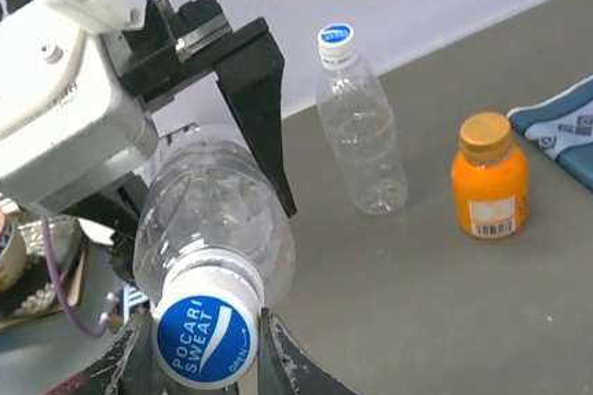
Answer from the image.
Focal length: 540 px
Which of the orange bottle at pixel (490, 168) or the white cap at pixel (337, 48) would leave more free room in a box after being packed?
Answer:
The white cap
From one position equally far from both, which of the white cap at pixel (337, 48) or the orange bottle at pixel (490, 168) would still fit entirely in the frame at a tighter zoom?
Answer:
The white cap
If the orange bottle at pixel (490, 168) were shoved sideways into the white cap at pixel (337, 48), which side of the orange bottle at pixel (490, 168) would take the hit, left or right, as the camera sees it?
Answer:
Left
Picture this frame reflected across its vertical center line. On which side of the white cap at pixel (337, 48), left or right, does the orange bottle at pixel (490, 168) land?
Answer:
Left
